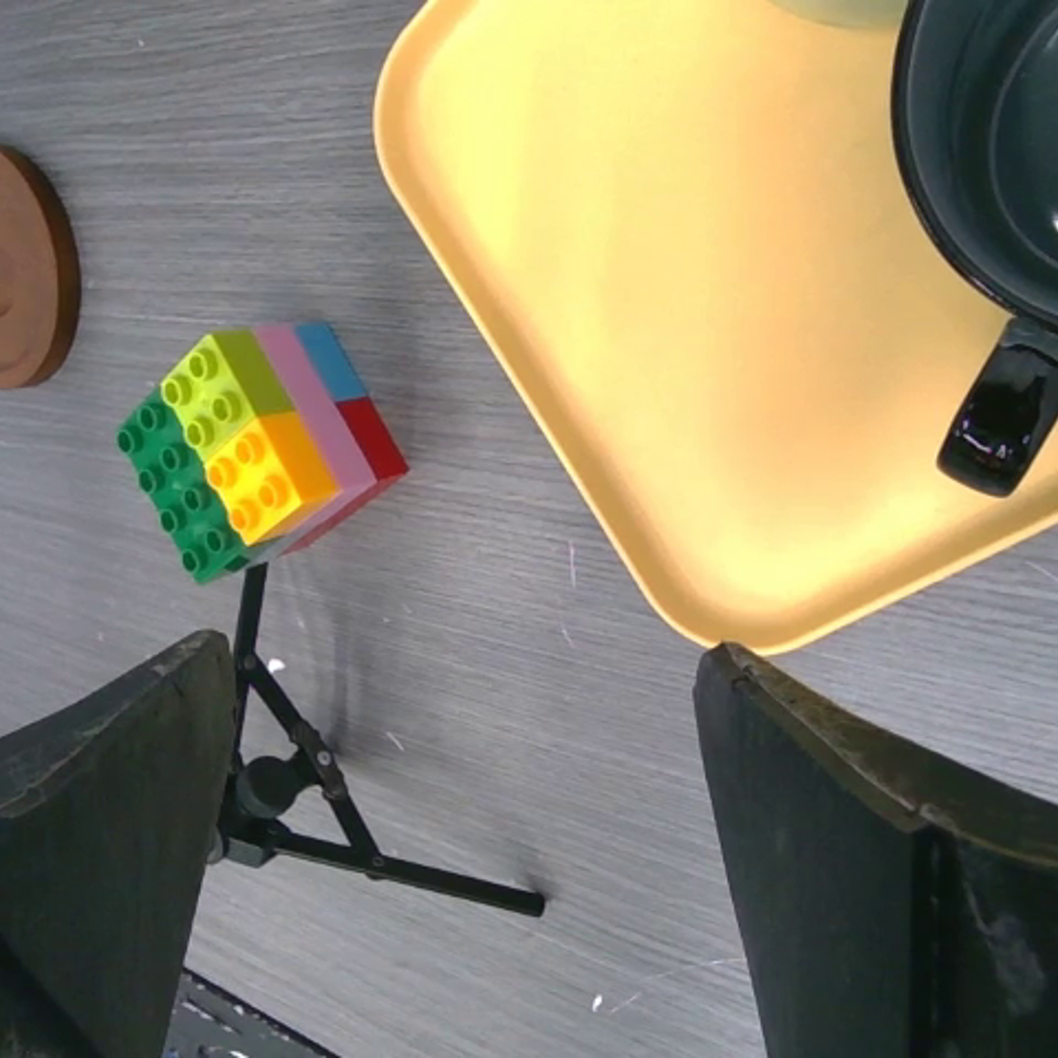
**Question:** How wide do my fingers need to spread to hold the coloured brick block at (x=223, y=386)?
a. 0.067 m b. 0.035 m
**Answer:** b

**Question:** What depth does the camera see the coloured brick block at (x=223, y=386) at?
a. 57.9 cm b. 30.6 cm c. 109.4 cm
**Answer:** b

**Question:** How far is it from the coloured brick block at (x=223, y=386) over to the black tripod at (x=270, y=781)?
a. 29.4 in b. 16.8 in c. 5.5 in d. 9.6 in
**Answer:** c

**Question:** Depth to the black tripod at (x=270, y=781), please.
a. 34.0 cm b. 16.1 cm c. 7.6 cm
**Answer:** a

